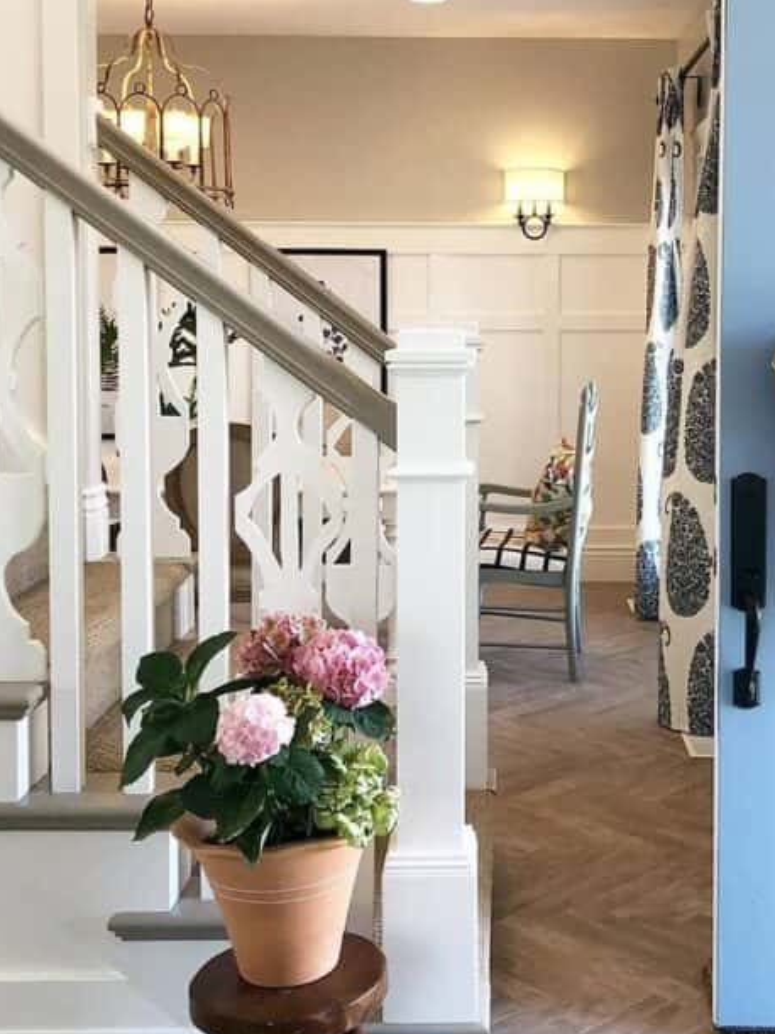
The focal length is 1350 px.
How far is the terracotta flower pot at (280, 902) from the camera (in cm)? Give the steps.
Edges: (187, 850), (363, 850)
Real size: about 24.0 cm
Apparent size = 363 - 187 = 176 px
Depth = focal length * real size / apparent size = 1350 * 24.0 / 176 = 184.1 cm
